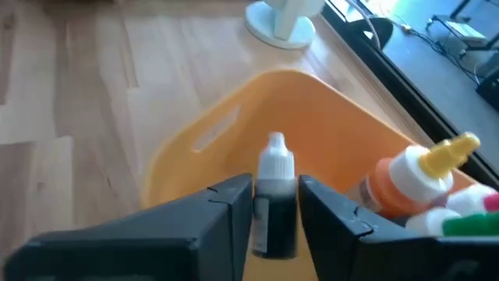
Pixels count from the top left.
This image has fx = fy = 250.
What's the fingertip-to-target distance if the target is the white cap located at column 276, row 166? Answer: About 1.2 cm
